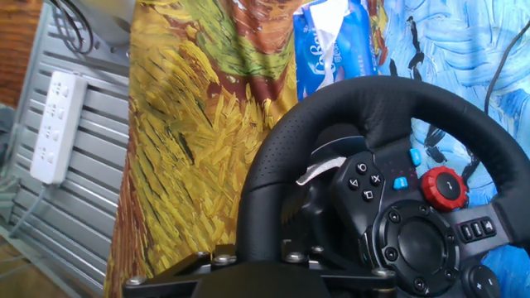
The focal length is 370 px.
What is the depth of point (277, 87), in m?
0.52
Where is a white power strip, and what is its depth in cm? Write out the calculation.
Pixel: (56, 124)
Opposite edges: (45, 183), (71, 74)
Size in the image = √((71 − 45)² + (183 − 74)²) = 112 px
True size ≈ 19.7 cm
Distance from the camera = focal length × true size ÷ size in the image = 370 × 19.7 ÷ 112 = 65.1 cm
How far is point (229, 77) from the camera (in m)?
0.56
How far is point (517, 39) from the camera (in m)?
0.38
